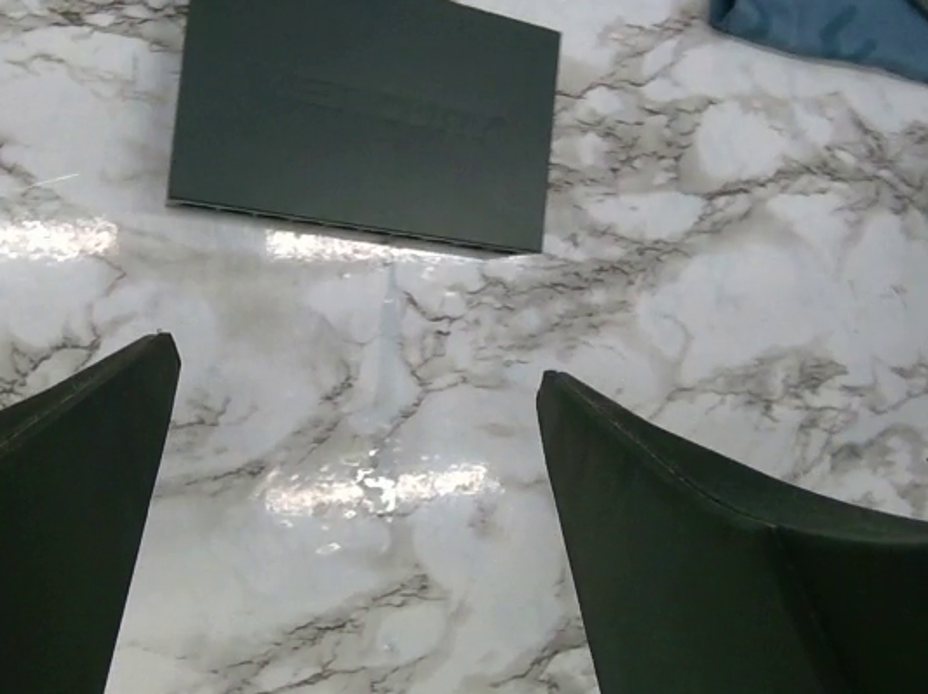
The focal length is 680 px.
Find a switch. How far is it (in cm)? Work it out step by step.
Location: (363, 115)
Edge pixels: (181, 67), (553, 124)
Size in pixels = √((553 - 181)² + (124 - 67)²) = 376 px
True size ≈ 15.7 cm
Depth = focal length · true size / size in pixels = 680 · 15.7 / 376 = 28.4 cm
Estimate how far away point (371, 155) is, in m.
0.269
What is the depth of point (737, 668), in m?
0.071
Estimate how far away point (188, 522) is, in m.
0.270
